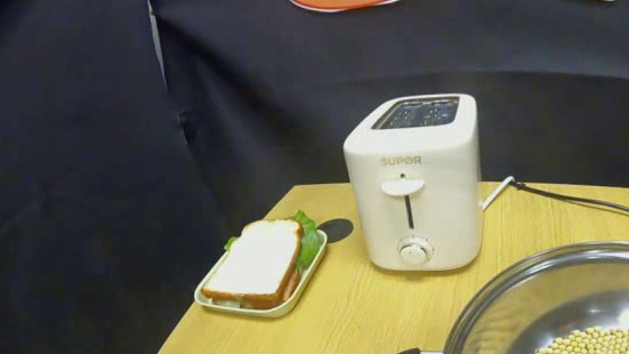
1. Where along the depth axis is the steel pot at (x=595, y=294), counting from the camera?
20.4 centimetres
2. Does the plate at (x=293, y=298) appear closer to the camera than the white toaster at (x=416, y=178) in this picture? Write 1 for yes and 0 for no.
0
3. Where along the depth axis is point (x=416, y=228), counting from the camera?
31.7 centimetres
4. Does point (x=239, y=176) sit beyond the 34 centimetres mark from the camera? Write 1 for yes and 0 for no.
1
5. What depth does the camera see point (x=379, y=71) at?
59.1 centimetres
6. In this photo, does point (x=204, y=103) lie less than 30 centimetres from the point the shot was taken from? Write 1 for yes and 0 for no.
0
